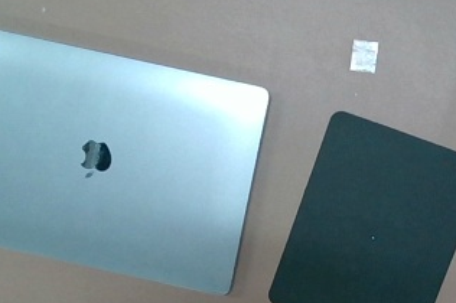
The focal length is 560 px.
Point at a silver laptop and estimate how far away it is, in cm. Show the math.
Pixel: (97, 159)
Edges: (74, 262), (118, 57)
Size in pixels = √((118 - 74)² + (262 - 57)²) = 210 px
True size ≈ 20.5 cm
Depth = focal length · true size / size in pixels = 560 · 20.5 / 210 = 54.7 cm
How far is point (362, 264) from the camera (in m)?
0.564
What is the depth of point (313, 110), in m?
0.546
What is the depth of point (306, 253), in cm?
56.3
